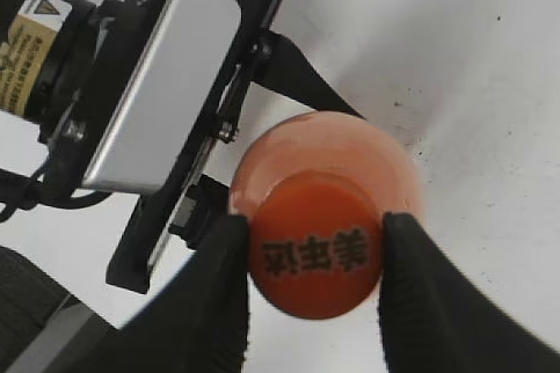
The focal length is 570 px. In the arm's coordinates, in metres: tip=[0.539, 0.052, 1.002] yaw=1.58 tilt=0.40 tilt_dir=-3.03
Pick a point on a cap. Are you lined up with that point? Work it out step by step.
Cap: pixel (317, 258)
Spot straight below the gripper: (316, 258)
Offset right in the picture ≈ 0.000 m
Offset up in the picture ≈ 0.001 m
Picture right, in the arm's axes = (cos(yaw), sin(yaw)) = (cos(1.58), sin(1.58)) = (-0.009, 1.000)
Picture up, in the arm's axes = (-sin(yaw), cos(yaw)) = (-1.000, -0.009)
Move = offset right * picture right + offset up * picture up = 0.000 * (-0.009, 1.000) + 0.001 * (-1.000, -0.009) = (-0.001, 0.000) m
New position = tip + move = (0.539, 0.052) + (-0.001, 0.000) = (0.538, 0.052) m
Distance to move = sqrt((-0.001)^2 + 0.000^2) = 0.001 m
Lined up (within 0.02 m)? 0.001 < 0.02, so yes
